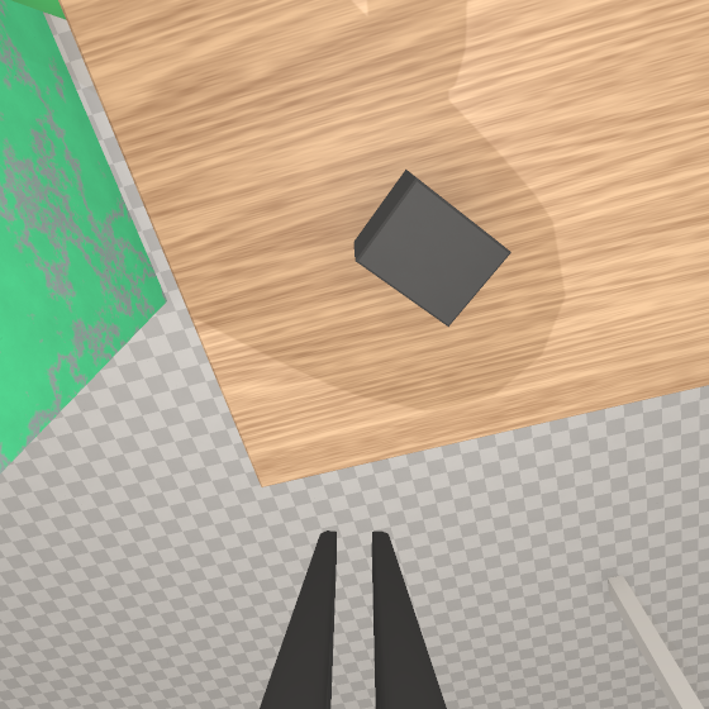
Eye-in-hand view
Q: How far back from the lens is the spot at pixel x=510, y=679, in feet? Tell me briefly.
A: The spot at pixel x=510, y=679 sits about 5.7 ft away.
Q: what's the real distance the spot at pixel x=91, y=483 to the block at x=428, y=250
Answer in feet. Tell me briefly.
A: Roughly 4.5 ft.
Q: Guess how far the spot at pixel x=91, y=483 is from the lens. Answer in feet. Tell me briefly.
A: I'd estimate 4.5 ft.
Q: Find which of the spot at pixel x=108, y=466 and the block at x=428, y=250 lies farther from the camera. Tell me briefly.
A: My answer is the spot at pixel x=108, y=466.
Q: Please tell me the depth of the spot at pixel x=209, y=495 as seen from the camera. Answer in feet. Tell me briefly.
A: Depth: 4.6 ft.
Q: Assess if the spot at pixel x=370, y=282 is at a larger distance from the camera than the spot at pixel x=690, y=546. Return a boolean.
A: False
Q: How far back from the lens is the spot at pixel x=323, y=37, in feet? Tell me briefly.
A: The camera is 1.0 ft from the spot at pixel x=323, y=37.
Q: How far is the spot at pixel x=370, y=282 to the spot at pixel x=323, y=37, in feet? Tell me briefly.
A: I get 0.5 ft.
